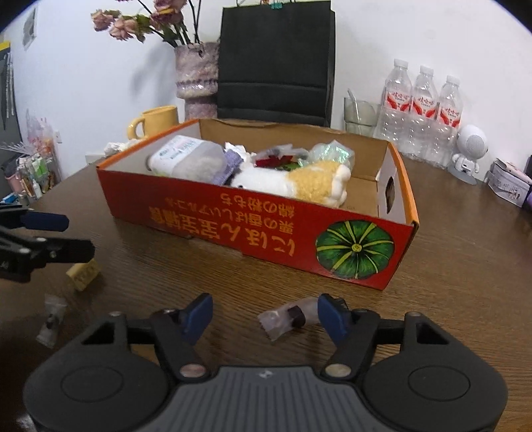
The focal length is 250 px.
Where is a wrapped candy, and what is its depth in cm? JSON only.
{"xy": [288, 318], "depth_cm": 16.1}
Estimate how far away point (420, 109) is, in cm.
39.7
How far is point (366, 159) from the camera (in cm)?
33.7
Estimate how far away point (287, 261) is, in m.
0.209
